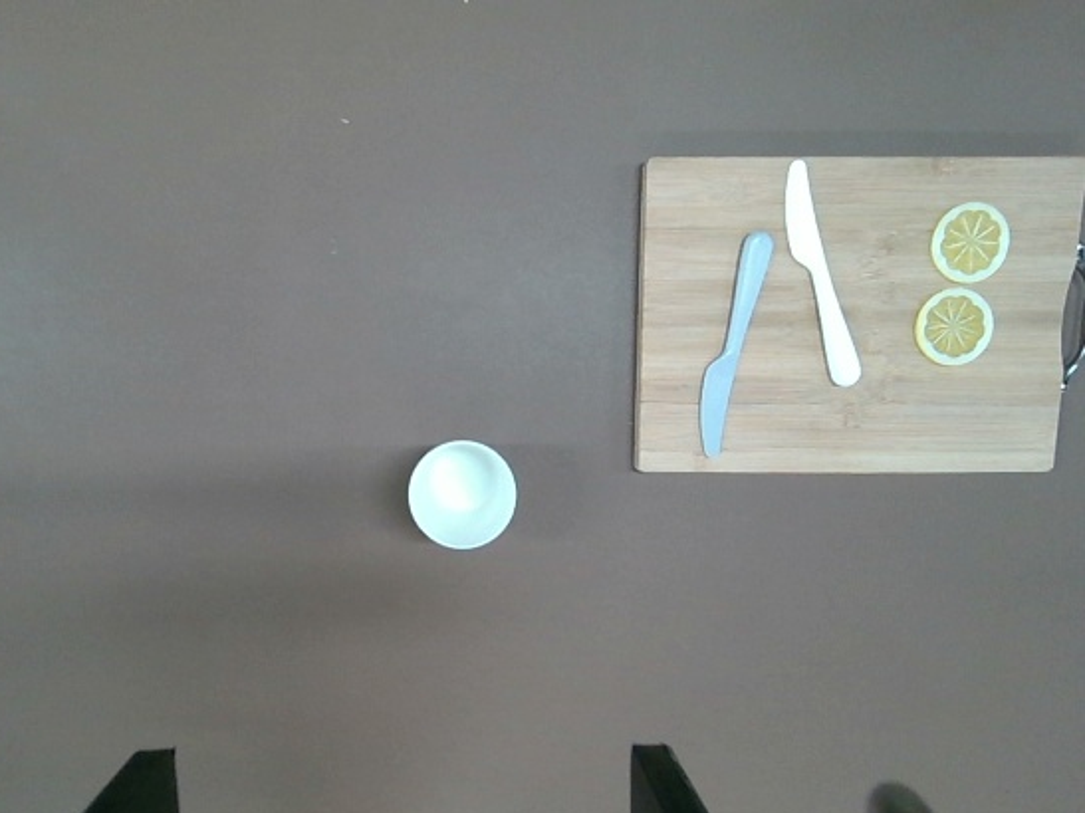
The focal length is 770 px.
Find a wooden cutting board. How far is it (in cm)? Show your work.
Position in the image: (915, 415)
Opposite edges: (859, 159), (859, 470)
Span in the image = 470 - 159 = 311 px
True span ≈ 23.7 cm
Distance = focal length × true span / span in the image = 770 × 23.7 / 311 = 58.7 cm
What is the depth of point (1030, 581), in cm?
62.7
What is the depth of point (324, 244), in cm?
59.9
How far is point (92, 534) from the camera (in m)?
0.634
